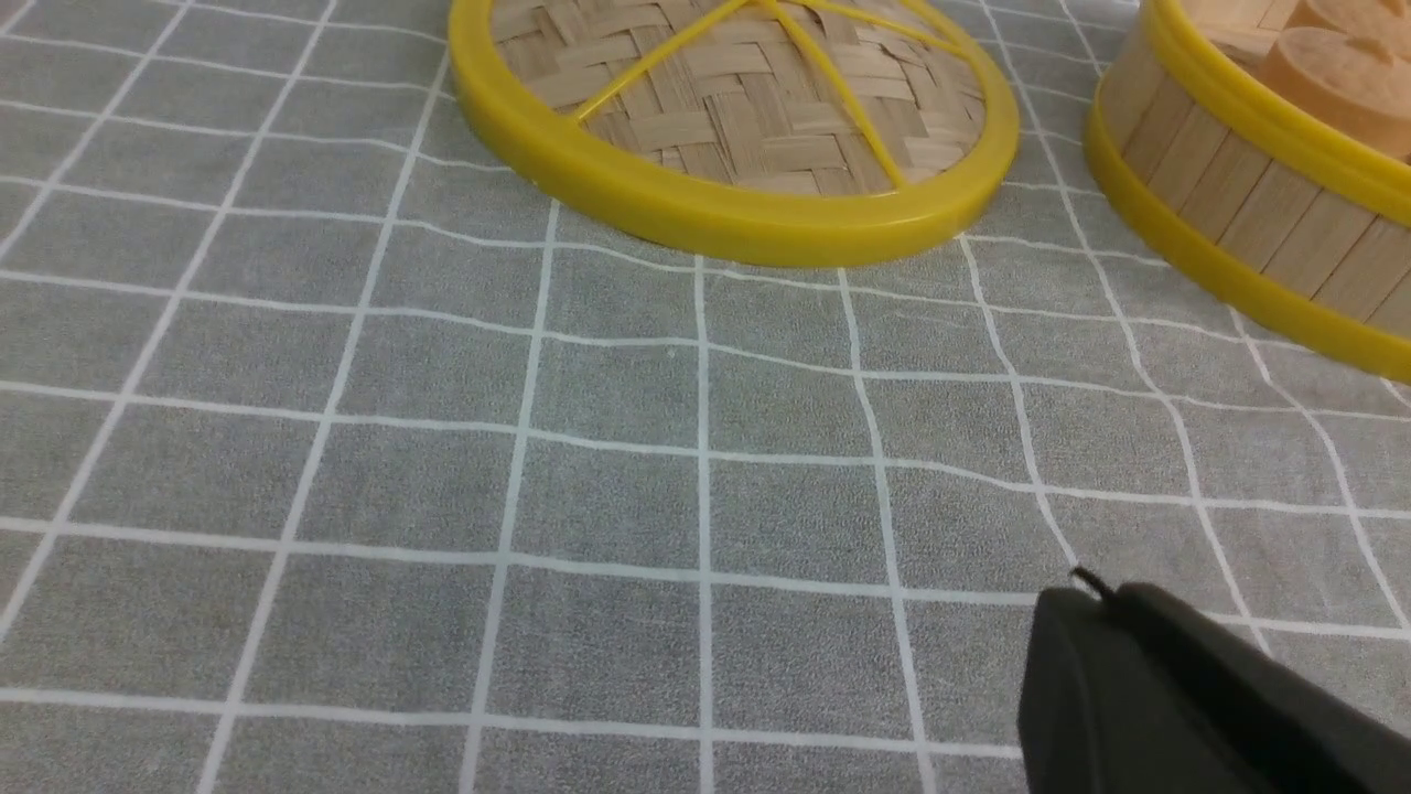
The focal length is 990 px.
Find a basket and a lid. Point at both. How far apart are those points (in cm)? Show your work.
Basket: pixel (1234, 197), depth: about 35.0 cm
Lid: pixel (729, 105), depth: about 34.6 cm
Difference across the image: about 17.9 cm
Depth difference = 35.0 - 34.6 = 0.4 cm
Total distance = sqrt(difference across the image^2 + depth difference^2) = sqrt(17.9^2 + 0.4^2) = 17.9 cm
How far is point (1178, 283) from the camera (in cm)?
36.7
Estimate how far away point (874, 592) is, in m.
0.246
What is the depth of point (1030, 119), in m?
0.435
